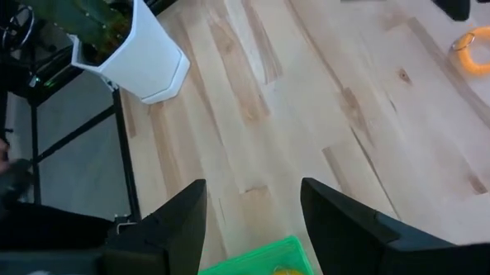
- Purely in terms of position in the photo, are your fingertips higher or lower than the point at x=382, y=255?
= higher
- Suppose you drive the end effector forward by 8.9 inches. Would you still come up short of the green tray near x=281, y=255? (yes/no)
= no
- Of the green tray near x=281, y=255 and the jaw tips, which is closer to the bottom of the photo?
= the green tray near x=281, y=255
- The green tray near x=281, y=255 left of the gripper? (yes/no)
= no
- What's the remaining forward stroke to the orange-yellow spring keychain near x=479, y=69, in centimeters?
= 21.3
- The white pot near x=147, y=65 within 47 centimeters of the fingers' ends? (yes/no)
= yes
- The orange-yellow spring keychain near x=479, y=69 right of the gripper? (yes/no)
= yes
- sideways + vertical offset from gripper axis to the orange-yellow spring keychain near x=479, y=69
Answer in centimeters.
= right: 26.4, up: 3.3
